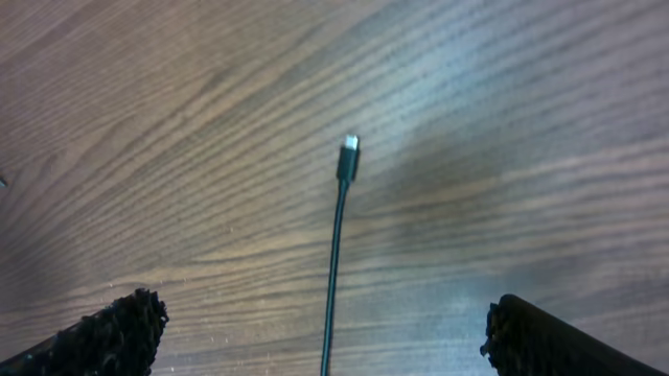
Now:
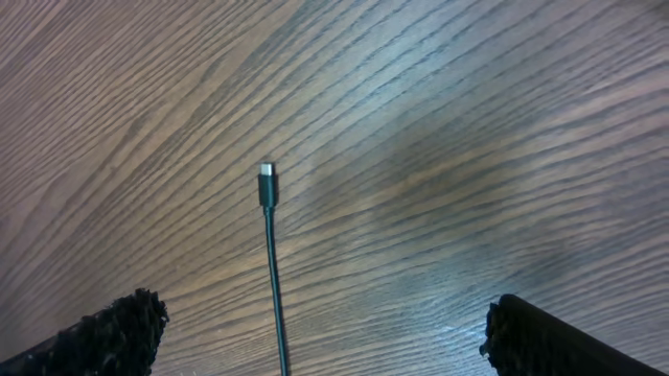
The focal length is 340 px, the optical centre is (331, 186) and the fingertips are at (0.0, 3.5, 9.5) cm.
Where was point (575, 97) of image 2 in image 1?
out of view
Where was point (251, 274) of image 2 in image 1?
[309, 248]
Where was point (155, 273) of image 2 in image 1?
[206, 231]
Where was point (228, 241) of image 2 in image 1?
[291, 210]
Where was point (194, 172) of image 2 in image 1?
[270, 135]
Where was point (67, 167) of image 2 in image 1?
[135, 109]
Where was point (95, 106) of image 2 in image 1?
[180, 51]
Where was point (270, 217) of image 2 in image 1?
[344, 192]
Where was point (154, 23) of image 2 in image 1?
out of view
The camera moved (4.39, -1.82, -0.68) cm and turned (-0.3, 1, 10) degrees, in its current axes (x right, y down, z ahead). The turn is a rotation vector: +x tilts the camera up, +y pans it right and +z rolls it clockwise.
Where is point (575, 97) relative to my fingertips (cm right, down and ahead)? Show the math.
Same point in image 1: out of view, so can't triangulate
Depth ~ 16.6 cm
Right of the camera ~ 12.1 cm
Down from the camera ~ -4.4 cm
From the fingertips = (right, down, depth) - fingertips = (12.1, -4.4, 16.6) - (0.0, 3.5, 9.5) = (12.1, -7.9, 7.1) cm
Is that point where the fingertips would close? no
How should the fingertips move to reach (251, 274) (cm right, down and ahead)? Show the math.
Same point in image 1: (309, 248)
Lens distortion: small
With the camera's turn undone = (309, 248) rotated by (0.3, -1, -10) degrees = (314, 250)
Shift in x = 314 - 251 = 63 px
Pixels from centre = 314 - 331 = -17 px
Depth = (focal length * move right - pixels from centre * move ahead) / shift = (340 * 4.39 - (-17) * (-0.68)) / 63 = (1492.6 - 11.56) / 63 = 1481.04 / 63 = 23.5 cm
Right of the camera = (x - centre x) * depth / focal length = (251 - 331) * 23.5 / 340 = -5.5 cm
Down from the camera = (y - centre y) * depth / focal length = (274 - 186) * 23.5 / 340 = 6.1 cm
From the fingertips = (right, down, depth) - fingertips = (-5.5, 6.1, 23.5) - (0.0, 3.5, 9.5) = (-5.5, 2.6, 14.0) cm
Is that point where the fingertips would close? no
